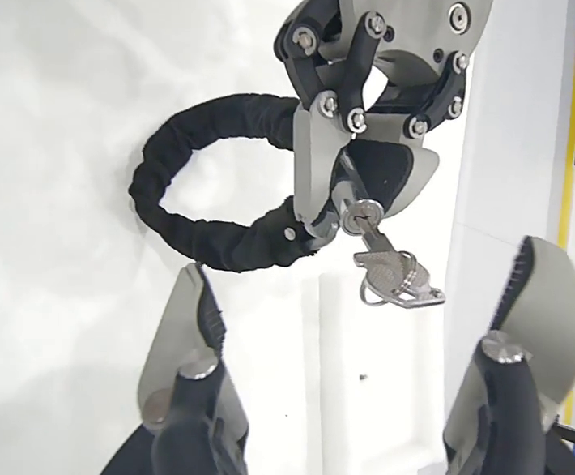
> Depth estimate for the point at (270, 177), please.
Its depth is about 16.8 inches.
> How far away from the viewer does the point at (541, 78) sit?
Depth: 70.5 inches.
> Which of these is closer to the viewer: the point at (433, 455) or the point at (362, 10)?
The nearer one is the point at (362, 10).
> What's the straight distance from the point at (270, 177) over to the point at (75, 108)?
About 6.8 inches.
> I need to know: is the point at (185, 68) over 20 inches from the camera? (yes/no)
no
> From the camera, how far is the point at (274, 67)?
Roughly 17.1 inches from the viewpoint.
